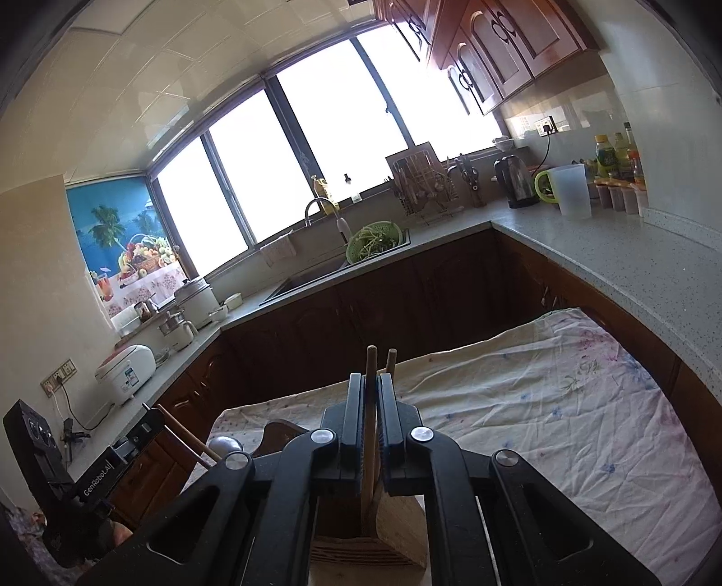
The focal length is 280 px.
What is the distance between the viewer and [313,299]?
48.37 inches

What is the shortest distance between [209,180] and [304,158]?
0.823m

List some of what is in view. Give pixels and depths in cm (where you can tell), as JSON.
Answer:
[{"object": "L-shaped kitchen counter", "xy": [631, 265]}, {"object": "stick", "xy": [189, 437], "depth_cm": 19.0}]

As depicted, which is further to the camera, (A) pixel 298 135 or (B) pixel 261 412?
(A) pixel 298 135

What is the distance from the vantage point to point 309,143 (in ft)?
5.244

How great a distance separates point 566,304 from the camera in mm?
552

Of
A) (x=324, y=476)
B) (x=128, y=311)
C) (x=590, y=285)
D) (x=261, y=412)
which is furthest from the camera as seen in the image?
(x=128, y=311)

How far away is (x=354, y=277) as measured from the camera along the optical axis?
45.75 inches

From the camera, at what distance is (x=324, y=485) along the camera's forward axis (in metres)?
0.063

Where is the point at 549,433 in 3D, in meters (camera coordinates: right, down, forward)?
(0.212, 0.144, 0.248)

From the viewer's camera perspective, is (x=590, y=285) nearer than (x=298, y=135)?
Yes

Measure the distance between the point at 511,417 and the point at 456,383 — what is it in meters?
0.110

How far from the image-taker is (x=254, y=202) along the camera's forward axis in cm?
182.1

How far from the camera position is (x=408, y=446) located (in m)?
0.072

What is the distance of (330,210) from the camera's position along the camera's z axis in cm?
157.1

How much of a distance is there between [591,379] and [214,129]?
2.487 meters

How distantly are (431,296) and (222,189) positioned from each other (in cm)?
173.2

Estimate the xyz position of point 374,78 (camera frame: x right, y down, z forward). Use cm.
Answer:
(5.1, -151.4, 135.2)
